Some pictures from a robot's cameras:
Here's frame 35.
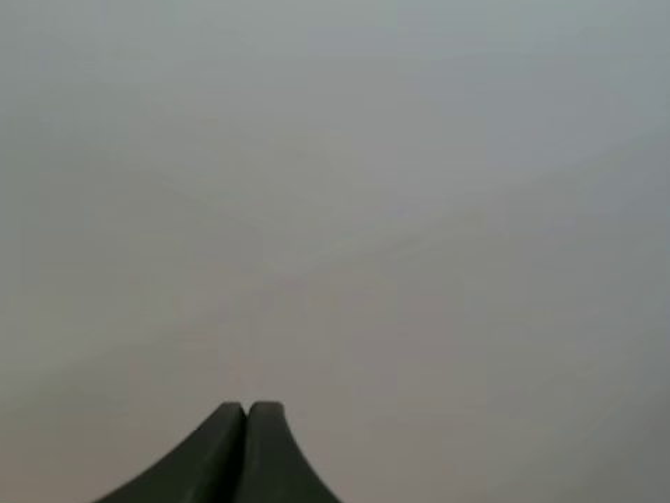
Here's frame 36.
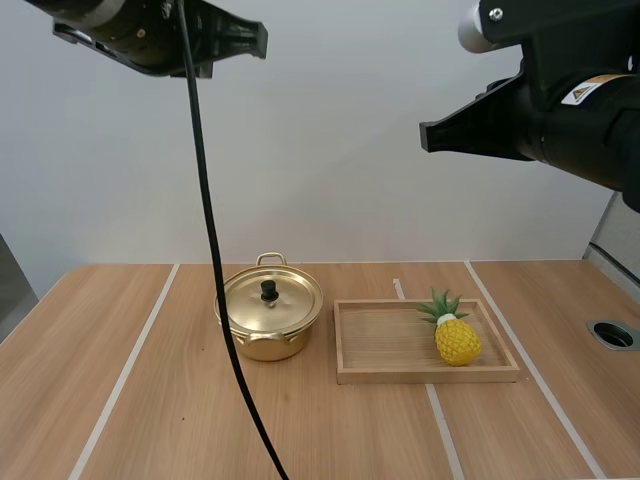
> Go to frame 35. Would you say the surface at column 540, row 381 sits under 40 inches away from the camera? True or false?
True
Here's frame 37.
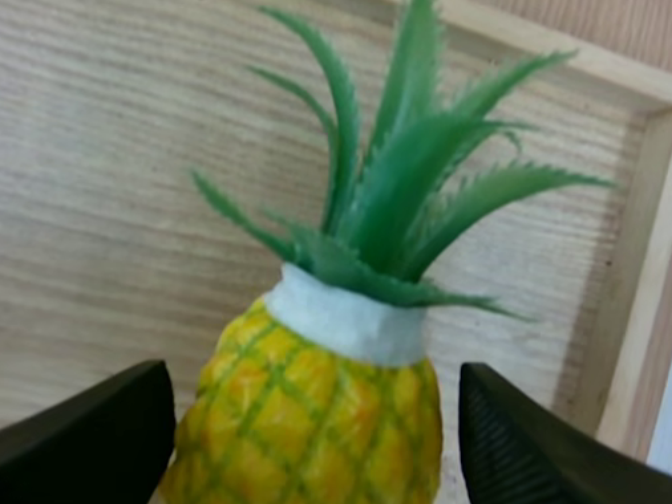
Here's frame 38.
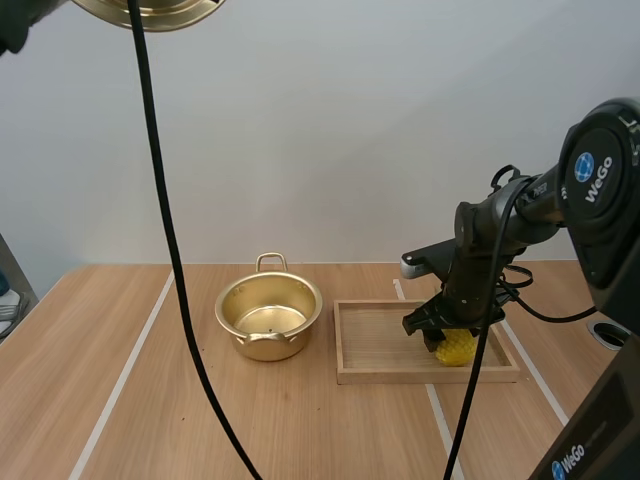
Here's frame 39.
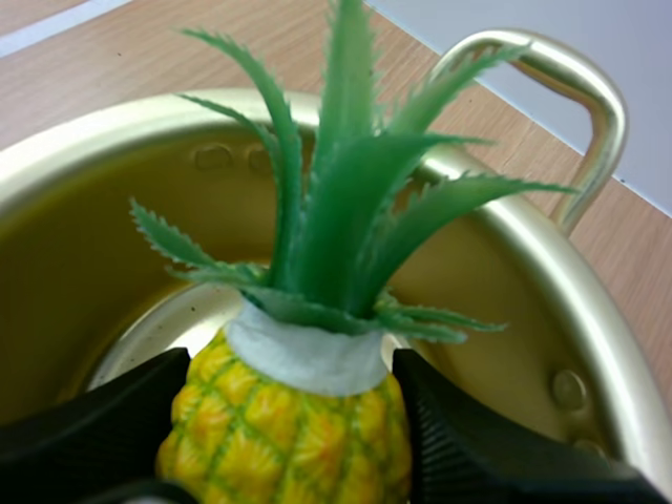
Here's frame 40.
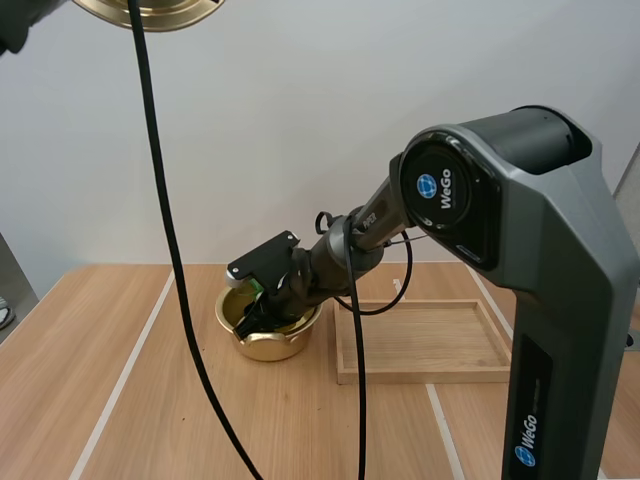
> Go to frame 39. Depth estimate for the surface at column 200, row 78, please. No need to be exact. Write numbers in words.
Eight inches
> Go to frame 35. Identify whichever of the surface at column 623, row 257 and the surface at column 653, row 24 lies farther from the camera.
The surface at column 623, row 257
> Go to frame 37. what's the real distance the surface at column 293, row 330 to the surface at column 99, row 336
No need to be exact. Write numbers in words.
Three inches
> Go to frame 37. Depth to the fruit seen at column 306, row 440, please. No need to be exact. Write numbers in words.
Three inches
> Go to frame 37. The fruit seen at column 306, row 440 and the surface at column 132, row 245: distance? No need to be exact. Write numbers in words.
Three inches
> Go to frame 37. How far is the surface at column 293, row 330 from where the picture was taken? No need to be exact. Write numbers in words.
Four inches
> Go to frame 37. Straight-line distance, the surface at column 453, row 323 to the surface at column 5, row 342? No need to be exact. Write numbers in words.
Five inches
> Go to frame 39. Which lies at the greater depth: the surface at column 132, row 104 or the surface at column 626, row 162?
The surface at column 626, row 162
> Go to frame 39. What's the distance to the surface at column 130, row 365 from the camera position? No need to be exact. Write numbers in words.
Five inches
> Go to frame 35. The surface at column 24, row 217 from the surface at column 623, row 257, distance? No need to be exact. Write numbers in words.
Eighteen inches
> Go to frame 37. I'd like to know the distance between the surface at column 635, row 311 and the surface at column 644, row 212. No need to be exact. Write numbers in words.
One inch
